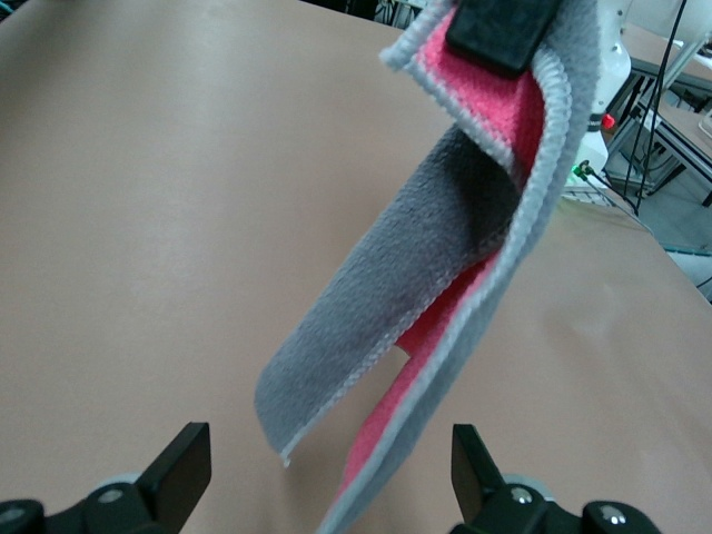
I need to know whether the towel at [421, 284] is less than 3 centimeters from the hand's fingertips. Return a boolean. False
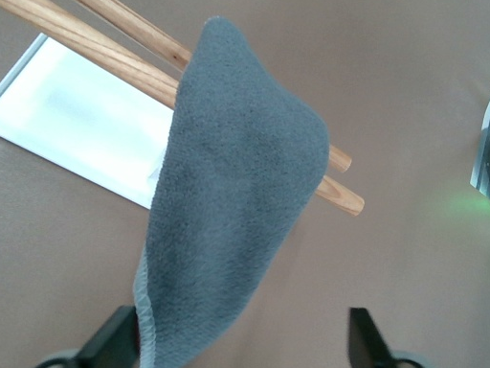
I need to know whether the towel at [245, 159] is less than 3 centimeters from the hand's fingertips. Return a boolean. False
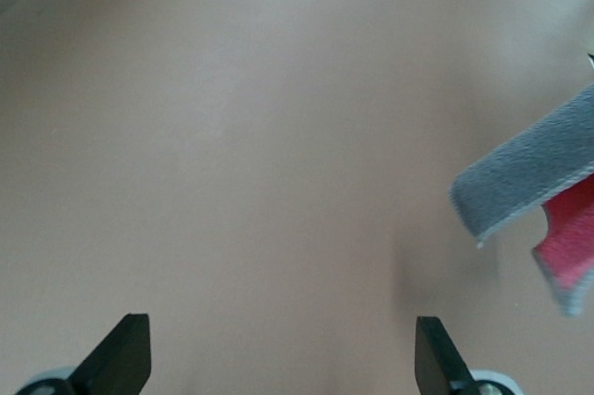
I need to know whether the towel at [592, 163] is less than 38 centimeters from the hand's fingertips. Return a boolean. True
